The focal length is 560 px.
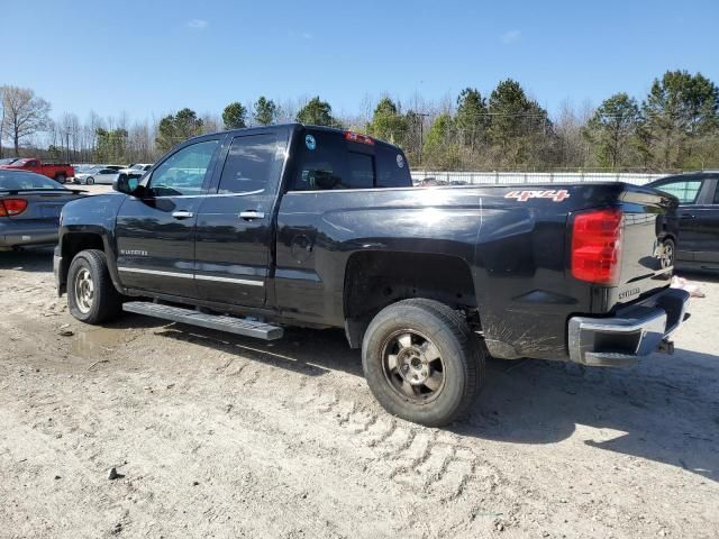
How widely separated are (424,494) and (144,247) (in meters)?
3.66

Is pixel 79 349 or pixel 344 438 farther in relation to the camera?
pixel 79 349

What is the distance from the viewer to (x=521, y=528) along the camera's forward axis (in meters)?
2.62

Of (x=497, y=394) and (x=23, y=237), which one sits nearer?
(x=497, y=394)

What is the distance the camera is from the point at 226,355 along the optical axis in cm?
508

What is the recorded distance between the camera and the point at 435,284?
3.91 meters

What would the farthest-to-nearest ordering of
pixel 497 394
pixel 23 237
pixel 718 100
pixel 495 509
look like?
pixel 718 100, pixel 23 237, pixel 497 394, pixel 495 509

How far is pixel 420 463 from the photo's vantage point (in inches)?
126

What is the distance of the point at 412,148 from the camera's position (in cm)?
6066

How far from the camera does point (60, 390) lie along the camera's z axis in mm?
4324

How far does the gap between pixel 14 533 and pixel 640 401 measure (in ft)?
13.0

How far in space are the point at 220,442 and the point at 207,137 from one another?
283 centimetres

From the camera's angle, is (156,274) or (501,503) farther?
(156,274)

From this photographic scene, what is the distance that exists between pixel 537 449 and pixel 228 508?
183 cm

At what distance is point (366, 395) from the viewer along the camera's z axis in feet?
13.7

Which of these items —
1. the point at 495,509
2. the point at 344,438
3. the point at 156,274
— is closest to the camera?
the point at 495,509

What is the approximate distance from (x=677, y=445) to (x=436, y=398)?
150 cm

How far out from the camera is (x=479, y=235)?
324cm

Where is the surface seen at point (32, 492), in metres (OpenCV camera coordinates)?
(-1.71, 1.17, 2.91)

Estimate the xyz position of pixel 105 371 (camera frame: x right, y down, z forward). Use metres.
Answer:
(-2.17, 0.87, 4.75)

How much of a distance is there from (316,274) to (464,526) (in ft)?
6.56

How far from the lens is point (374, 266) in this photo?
400 centimetres

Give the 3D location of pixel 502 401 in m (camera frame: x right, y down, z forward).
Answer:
(1.05, 0.96, 4.07)
